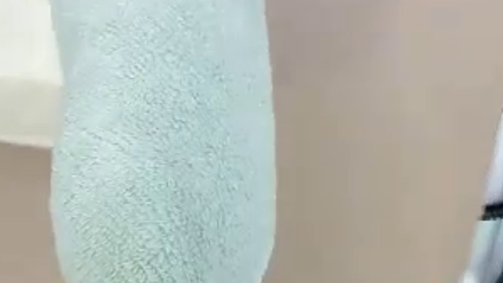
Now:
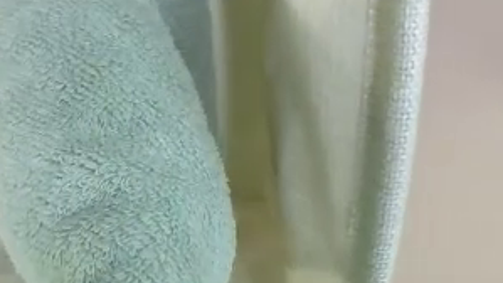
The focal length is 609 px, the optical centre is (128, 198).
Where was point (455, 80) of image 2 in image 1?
[309, 62]
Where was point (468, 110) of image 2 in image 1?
[319, 83]
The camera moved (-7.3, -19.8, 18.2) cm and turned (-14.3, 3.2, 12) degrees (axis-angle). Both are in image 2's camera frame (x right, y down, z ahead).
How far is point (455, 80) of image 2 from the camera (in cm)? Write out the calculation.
Match in image 1: (309, 62)
Lens distortion: too large to triangulate
Depth by eye ≈ 26.3 cm
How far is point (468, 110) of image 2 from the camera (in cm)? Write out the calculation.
Match in image 1: (319, 83)
Lens distortion: too large to triangulate
Depth by eye ≈ 27.1 cm
